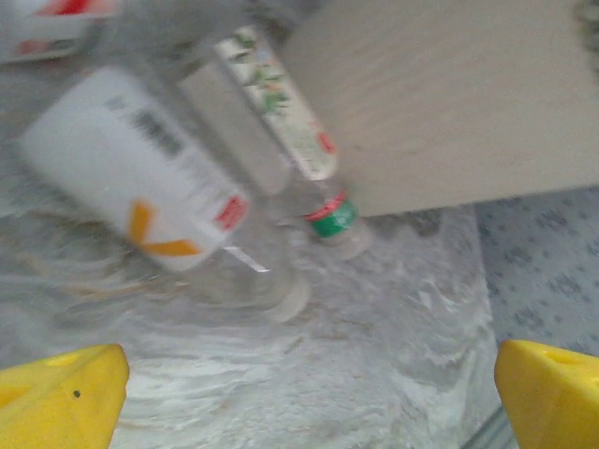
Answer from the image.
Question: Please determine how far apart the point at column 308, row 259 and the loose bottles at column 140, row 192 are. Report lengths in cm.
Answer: approximately 18.4 centimetres

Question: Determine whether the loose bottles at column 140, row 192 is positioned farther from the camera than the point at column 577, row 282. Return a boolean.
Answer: false

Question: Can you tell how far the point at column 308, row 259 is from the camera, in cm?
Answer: approximately 33.7 centimetres

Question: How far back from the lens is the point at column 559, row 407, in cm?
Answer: approximately 7.1 centimetres

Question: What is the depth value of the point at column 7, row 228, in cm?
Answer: approximately 18.7 centimetres

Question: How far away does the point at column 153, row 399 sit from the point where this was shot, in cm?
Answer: approximately 22.3 centimetres

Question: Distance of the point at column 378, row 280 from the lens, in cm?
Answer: approximately 41.0 centimetres

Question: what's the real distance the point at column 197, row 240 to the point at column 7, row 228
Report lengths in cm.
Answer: approximately 9.6 centimetres

